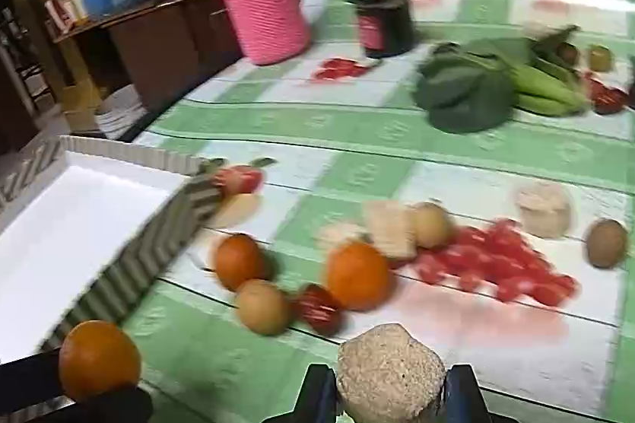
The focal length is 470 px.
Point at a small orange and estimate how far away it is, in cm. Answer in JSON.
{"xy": [359, 278], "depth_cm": 20.9}
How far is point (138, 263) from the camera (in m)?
0.247
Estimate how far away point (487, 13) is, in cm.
46.6
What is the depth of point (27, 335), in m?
0.241
